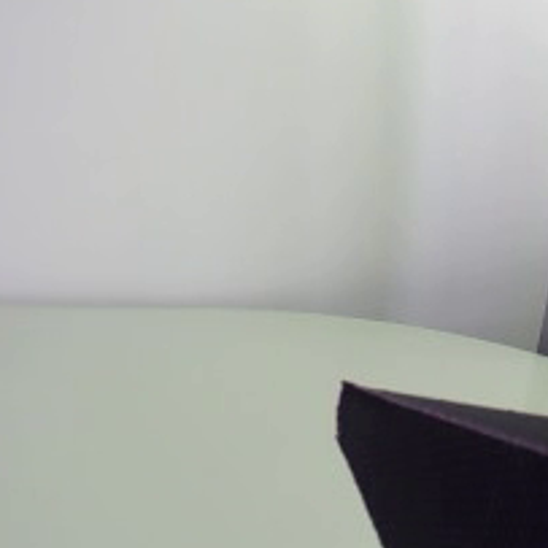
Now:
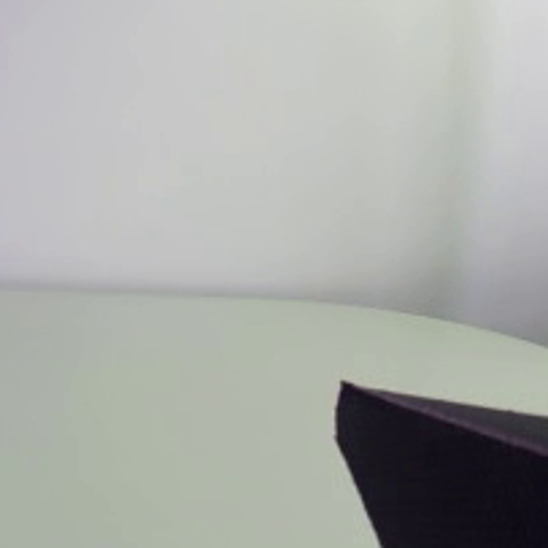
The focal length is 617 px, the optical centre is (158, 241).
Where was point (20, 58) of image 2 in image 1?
out of view
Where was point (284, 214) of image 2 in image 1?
[221, 222]
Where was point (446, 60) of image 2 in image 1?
[377, 68]
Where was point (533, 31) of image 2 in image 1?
[462, 37]
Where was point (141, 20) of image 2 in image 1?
[78, 34]
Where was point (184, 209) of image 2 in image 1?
[123, 219]
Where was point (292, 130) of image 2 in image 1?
[227, 140]
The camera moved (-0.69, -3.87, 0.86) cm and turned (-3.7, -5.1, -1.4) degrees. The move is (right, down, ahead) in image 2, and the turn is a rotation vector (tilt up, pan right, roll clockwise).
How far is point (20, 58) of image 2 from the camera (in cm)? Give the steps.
Same point in image 1: out of view, so can't triangulate
Depth by eye ≈ 73.3 cm
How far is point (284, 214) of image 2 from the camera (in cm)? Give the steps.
Same point in image 1: (221, 222)
Lens distortion: small
With the camera's turn undone = (221, 222) rotated by (3.7, 5.1, 1.4) degrees = (278, 184)
Shift in y = 184 − 214 = -30 px
Pixels from centre = 184 − 241 = -57 px
Depth = (focal length × move down − pixels from centre × move ahead) / shift = (617 × (-3.87) − (-57) × 0.86) / (-30) = (-2387.79 − (-49.02)) / (-30) = -2338.77 / (-30) = 78.0 cm
